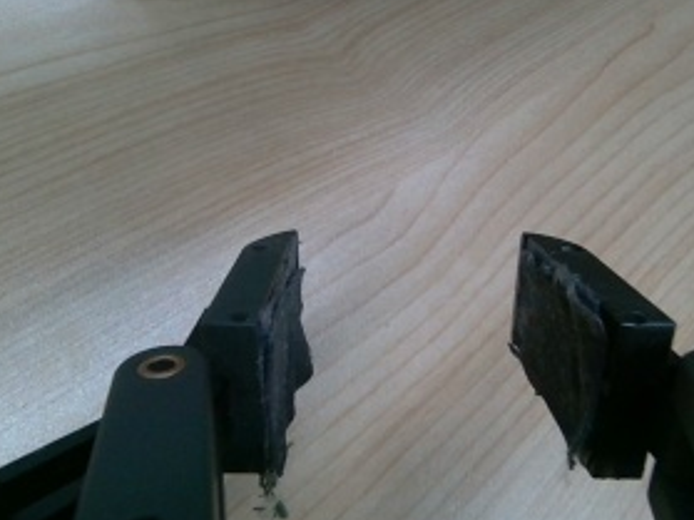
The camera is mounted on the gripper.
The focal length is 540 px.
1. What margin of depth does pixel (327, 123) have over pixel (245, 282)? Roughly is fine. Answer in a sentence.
Pixel (327, 123) is farther by 8 cm.
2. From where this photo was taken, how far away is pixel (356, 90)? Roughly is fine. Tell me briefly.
Around 17 cm.
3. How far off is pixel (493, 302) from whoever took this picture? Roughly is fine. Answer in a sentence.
I'd estimate 15 cm.
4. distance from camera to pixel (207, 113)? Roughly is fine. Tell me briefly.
16 cm.
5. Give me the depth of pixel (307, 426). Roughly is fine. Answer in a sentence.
That's 13 cm.
